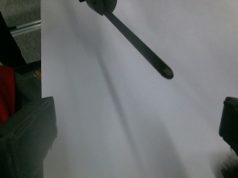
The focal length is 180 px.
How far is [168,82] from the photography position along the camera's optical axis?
18.7 centimetres

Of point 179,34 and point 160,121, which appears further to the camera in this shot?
point 179,34

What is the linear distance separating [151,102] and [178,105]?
0.027 metres

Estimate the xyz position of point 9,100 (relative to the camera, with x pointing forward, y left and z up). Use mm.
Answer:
(259, 161, -17)

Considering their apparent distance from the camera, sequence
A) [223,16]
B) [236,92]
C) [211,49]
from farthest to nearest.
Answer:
[223,16]
[211,49]
[236,92]

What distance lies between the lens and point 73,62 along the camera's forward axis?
0.215 meters

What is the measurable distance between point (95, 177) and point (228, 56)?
0.188m

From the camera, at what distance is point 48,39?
23.9 cm

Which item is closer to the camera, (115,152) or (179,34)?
(115,152)

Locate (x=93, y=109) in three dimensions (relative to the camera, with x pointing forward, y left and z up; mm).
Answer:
(182, 26, -21)

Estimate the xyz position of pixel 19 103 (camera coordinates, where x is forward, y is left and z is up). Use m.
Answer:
(0.270, 0.152, -0.022)

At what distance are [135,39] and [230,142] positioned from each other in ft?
0.257

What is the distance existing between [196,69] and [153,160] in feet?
0.352

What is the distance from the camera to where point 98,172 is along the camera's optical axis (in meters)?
0.153

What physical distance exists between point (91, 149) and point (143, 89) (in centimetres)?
8.0

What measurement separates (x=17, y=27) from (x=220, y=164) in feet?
4.913

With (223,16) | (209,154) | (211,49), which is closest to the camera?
(209,154)

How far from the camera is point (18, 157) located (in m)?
0.061

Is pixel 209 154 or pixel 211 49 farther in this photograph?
pixel 211 49

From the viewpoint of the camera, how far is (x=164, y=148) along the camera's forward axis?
0.156 m

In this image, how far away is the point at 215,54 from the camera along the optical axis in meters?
0.197

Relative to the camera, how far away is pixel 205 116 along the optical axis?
16.5 centimetres

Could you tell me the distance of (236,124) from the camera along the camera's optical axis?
0.270 ft
